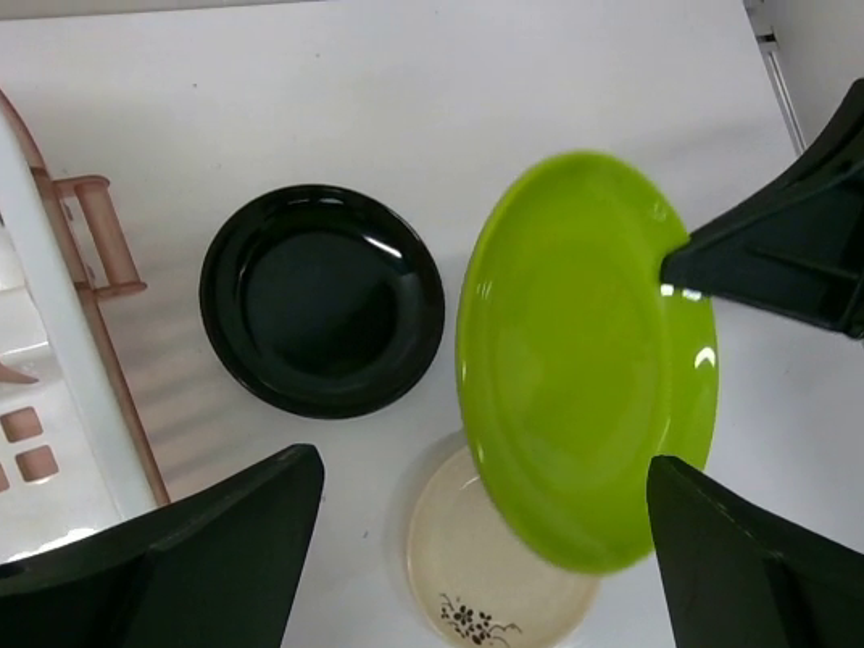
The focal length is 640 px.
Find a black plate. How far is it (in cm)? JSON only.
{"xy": [321, 297], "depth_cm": 40.6}
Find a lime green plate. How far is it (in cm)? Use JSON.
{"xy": [587, 361], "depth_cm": 25.0}
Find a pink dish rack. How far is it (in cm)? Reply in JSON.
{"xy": [74, 463], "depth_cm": 33.4}
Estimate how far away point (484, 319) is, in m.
0.207
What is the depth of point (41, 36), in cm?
36.2
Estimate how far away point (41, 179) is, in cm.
21.8
